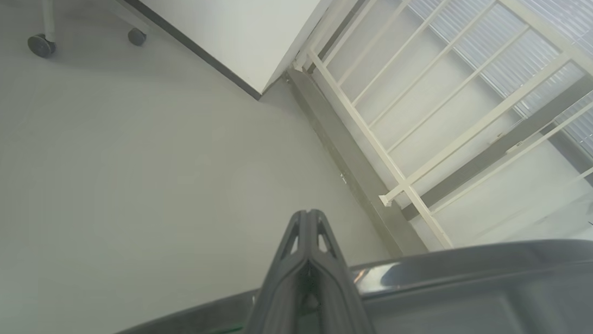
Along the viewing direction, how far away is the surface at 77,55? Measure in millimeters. 947
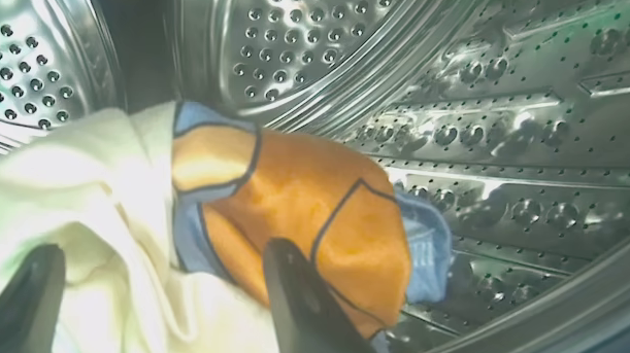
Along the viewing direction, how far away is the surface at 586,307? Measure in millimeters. 150
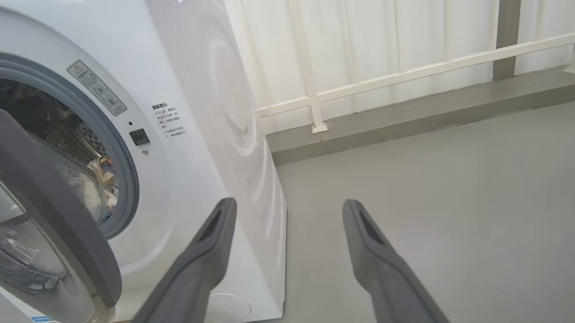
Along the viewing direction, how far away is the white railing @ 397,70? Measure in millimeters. 1110
